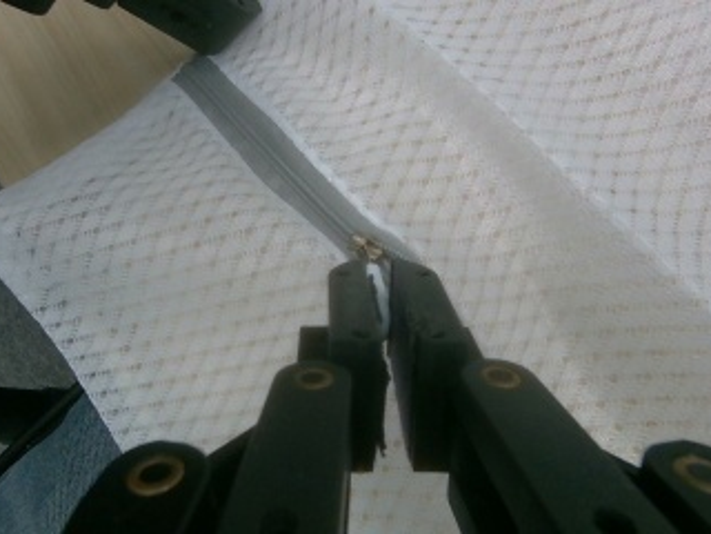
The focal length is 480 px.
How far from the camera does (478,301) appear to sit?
144mm

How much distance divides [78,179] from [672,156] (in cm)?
18.6

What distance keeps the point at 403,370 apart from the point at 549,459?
1.24 inches

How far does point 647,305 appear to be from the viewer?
0.445ft

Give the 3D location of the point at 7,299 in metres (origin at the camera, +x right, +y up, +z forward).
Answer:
(-0.672, -0.062, 0.898)

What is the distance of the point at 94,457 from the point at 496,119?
0.197 meters

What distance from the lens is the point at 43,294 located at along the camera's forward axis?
150 millimetres

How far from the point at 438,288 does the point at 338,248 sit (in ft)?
0.190

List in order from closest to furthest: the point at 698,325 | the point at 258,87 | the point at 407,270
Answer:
the point at 407,270 → the point at 698,325 → the point at 258,87

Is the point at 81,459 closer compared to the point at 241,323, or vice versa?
the point at 241,323

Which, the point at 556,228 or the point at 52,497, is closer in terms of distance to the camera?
the point at 556,228

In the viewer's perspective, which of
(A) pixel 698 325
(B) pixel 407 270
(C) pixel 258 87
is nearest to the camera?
(B) pixel 407 270

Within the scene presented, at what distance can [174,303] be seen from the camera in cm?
15.3

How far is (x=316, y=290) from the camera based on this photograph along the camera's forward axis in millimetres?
143

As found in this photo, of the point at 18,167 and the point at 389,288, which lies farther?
the point at 18,167

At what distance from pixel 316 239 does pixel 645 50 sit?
112mm

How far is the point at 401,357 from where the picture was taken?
0.084 m

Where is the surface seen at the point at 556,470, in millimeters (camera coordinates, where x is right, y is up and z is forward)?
(21, -22, 52)

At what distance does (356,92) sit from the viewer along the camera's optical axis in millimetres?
158

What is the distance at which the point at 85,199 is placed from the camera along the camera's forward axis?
0.522ft

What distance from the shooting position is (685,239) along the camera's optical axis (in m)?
0.137

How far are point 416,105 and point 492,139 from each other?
2.6 cm

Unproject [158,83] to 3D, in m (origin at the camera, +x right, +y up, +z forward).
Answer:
(-0.072, 0.067, 0.173)
